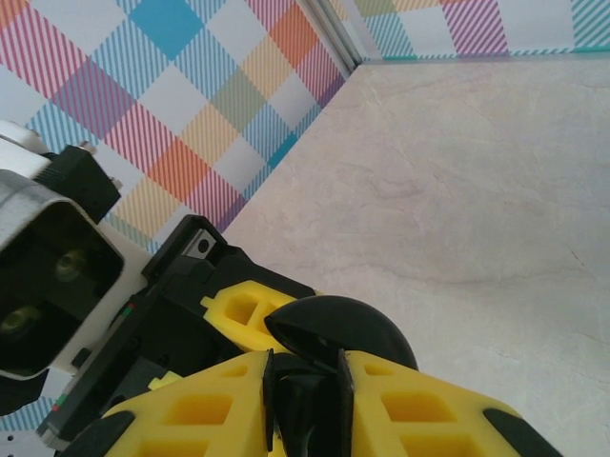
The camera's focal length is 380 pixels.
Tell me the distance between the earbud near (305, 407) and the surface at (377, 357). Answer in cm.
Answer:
3.1 cm
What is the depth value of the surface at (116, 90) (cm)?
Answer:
59.0 cm
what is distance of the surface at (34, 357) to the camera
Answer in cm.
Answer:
10.0 cm
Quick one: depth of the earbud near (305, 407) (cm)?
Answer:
10.1 cm
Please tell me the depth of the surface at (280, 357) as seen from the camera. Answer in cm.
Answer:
11.4 cm
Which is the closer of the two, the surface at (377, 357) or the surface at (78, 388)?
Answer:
The surface at (377, 357)
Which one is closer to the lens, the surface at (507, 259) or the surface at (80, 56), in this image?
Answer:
The surface at (507, 259)
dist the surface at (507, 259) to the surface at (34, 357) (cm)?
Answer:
39.6 cm
